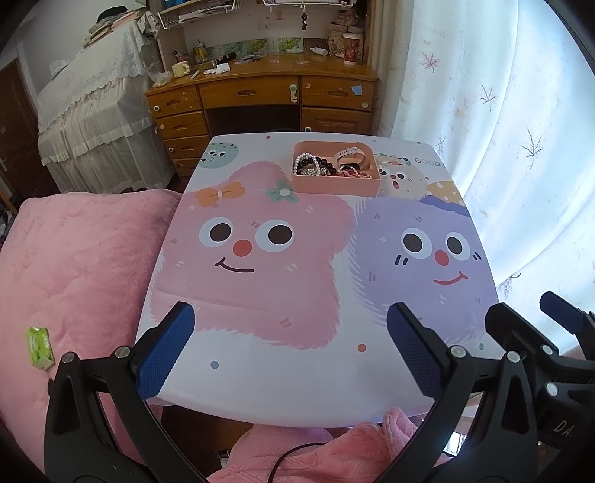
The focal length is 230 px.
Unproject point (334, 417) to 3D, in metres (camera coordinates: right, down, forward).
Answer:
(0.058, 0.254, 0.236)

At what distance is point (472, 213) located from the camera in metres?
0.41

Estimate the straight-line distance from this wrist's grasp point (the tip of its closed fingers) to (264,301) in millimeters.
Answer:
226

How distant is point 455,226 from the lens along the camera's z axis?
0.40 meters

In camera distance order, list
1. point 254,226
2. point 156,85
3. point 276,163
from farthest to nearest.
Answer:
point 156,85 → point 276,163 → point 254,226

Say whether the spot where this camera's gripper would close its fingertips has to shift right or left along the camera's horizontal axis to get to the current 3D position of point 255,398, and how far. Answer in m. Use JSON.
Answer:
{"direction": "left", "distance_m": 0.051}

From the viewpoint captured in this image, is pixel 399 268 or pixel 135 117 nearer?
pixel 399 268

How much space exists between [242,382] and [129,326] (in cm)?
42.0

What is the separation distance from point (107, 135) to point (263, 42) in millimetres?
1144

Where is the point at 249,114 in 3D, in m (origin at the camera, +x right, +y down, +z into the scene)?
(-0.244, -0.689, 1.174)

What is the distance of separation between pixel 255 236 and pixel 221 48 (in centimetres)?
147.0

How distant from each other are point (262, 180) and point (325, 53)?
1.11m

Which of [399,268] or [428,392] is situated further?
[399,268]

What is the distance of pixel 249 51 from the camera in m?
1.12

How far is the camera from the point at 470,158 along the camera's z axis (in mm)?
397

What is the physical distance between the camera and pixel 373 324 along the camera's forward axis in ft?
1.02

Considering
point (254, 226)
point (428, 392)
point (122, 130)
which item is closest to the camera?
point (428, 392)

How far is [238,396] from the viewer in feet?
0.84

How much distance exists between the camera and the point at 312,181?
1.430 feet

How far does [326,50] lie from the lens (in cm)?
105.0

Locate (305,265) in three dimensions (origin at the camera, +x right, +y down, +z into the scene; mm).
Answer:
(21, 52, 373)

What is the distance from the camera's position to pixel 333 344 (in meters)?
0.30

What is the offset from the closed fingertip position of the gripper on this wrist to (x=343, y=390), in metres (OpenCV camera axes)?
(0.072, 0.184, 0.128)

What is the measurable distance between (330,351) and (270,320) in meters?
0.10

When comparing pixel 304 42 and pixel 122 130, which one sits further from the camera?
pixel 304 42

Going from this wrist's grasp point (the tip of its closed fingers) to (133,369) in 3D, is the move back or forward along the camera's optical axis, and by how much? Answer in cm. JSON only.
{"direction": "back", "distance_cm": 7.5}

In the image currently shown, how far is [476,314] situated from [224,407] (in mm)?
446
